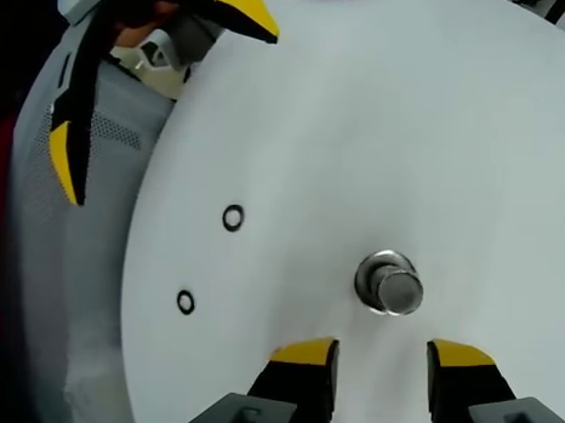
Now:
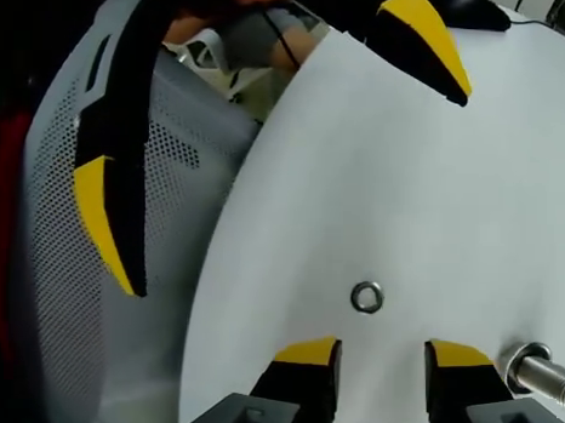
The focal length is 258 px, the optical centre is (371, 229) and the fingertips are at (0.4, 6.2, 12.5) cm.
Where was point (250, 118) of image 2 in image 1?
[166, 98]
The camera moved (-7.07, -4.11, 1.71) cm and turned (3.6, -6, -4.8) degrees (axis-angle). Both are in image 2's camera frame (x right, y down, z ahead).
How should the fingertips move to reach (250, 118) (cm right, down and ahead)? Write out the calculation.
In image 1: (166, 98)
Lens distortion: too large to triangulate
Depth: about 17.4 cm
Right of the camera: about -9.5 cm
Down from the camera: about -8.8 cm
From the fingertips = (right, down, depth) - fingertips = (-9.5, -8.8, 17.4) - (0.4, 6.2, 12.5) = (-9.9, -15.0, 4.9) cm
If I closed now, would that point be between the fingertips? no
